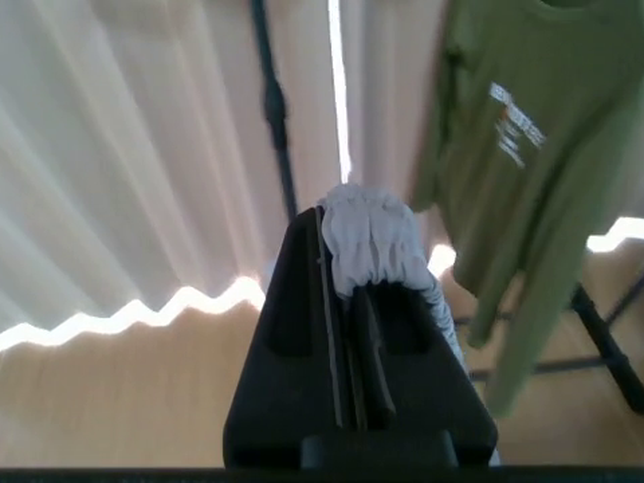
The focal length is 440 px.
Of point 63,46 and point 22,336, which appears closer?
point 63,46

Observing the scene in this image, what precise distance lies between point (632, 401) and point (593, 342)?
0.487ft

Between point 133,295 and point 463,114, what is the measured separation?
91.8 cm

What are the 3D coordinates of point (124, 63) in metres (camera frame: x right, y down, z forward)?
(-0.312, -0.281, 0.669)

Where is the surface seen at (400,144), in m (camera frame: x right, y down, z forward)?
(0.158, -0.197, 0.887)

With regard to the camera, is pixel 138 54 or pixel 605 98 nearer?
pixel 605 98

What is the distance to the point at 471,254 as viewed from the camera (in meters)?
0.751

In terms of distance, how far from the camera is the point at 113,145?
2.543 feet

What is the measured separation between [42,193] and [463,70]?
0.811m

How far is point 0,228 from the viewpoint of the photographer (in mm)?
888

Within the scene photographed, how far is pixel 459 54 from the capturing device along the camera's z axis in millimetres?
691

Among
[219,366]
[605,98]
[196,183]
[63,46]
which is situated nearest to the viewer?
[605,98]

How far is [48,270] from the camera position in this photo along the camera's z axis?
39.87 inches

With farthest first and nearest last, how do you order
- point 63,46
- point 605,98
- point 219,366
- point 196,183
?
point 219,366 > point 196,183 > point 63,46 > point 605,98

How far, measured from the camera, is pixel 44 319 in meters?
1.170

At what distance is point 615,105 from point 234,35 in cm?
52.3

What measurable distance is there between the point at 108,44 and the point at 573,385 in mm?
1200

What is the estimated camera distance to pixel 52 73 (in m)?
0.660

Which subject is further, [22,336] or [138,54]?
[22,336]

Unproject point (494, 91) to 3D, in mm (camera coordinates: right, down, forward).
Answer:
(232, -203, 598)

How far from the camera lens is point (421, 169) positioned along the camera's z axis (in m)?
0.948

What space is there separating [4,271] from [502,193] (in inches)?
42.60

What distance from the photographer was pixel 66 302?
1120 millimetres
